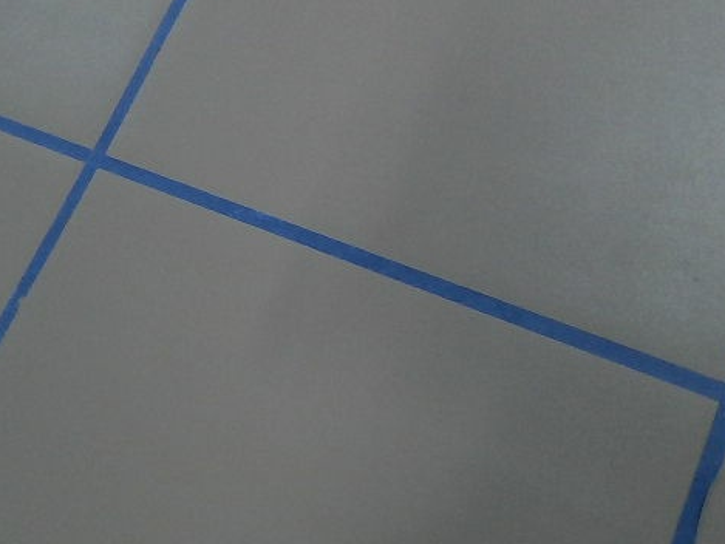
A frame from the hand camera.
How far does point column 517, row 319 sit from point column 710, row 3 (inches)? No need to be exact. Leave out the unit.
9
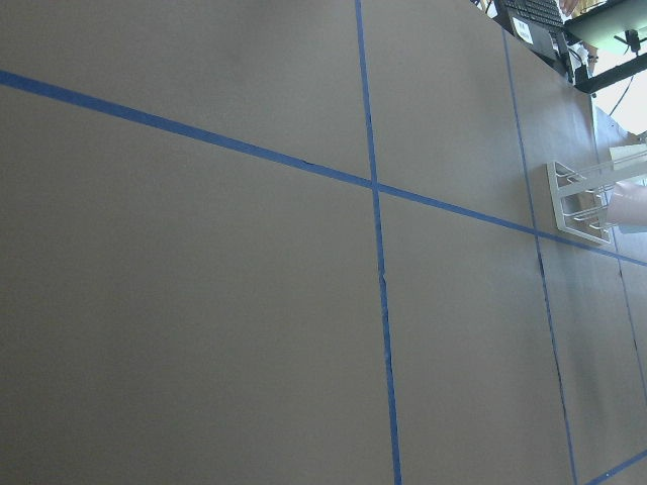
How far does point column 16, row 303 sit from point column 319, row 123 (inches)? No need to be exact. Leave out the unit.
13
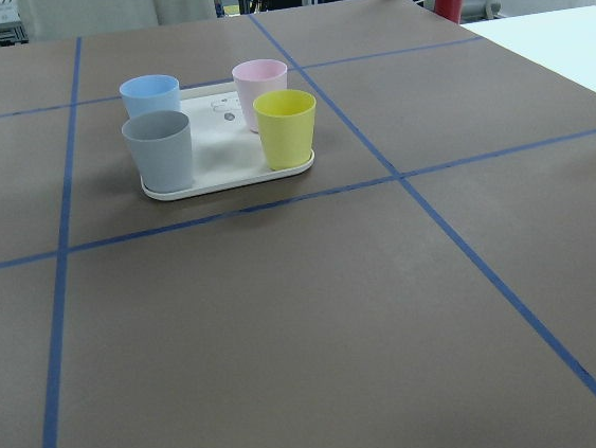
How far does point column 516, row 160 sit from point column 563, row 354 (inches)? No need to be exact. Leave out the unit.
12
